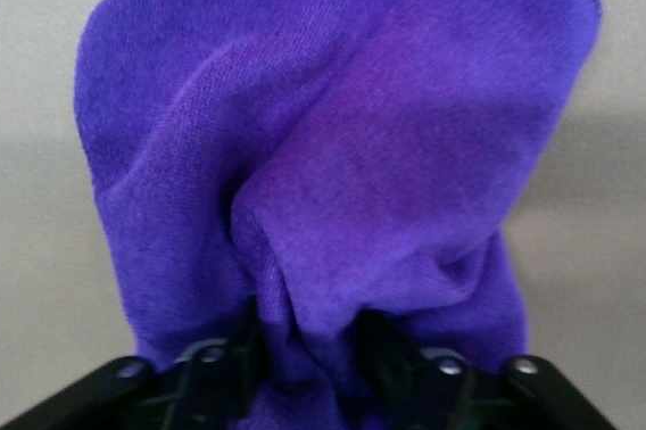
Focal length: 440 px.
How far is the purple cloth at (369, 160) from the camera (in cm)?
12.9
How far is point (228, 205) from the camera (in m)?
0.129
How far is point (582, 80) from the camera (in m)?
0.132
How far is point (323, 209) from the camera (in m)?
0.121
